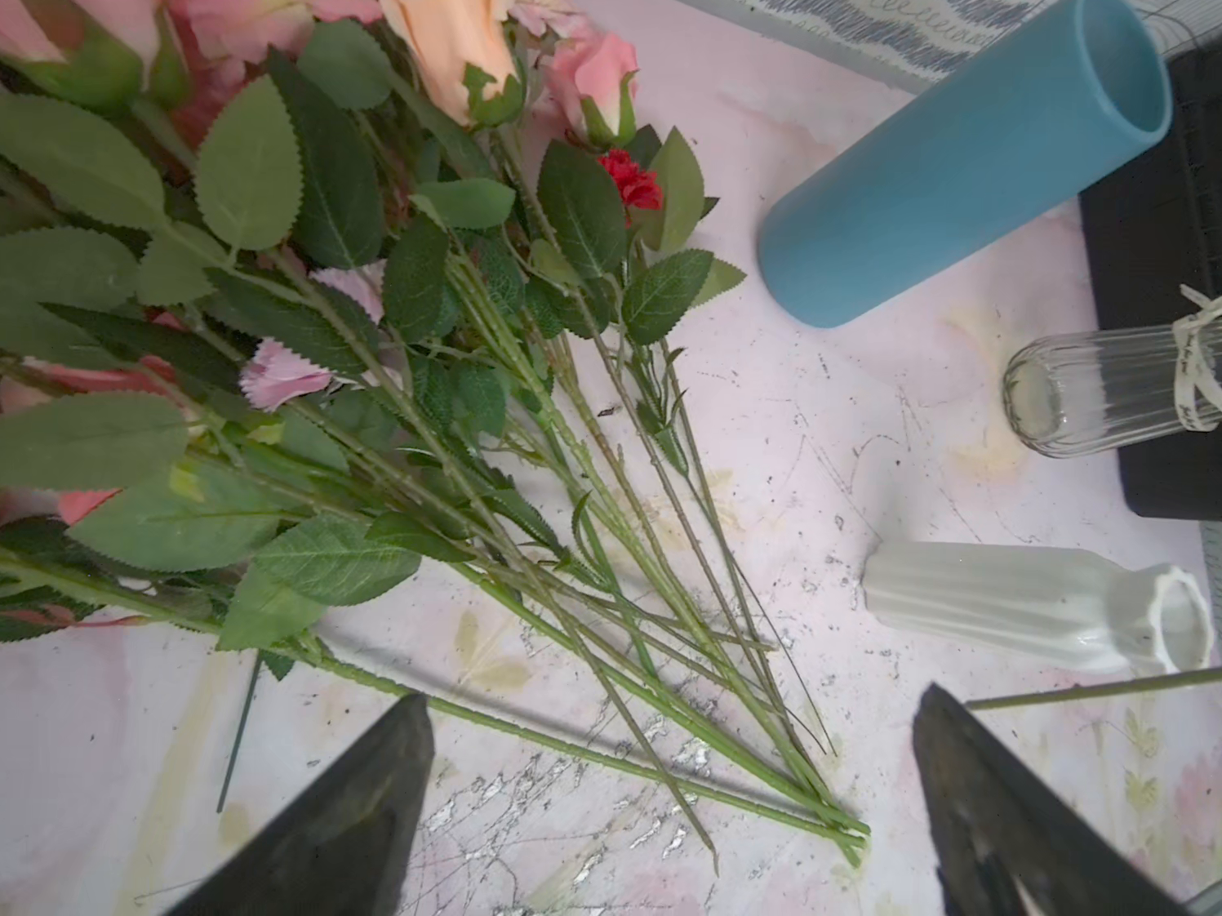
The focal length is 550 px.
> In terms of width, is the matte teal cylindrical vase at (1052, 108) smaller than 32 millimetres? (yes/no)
no
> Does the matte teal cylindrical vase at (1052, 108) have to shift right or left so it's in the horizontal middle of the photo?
left
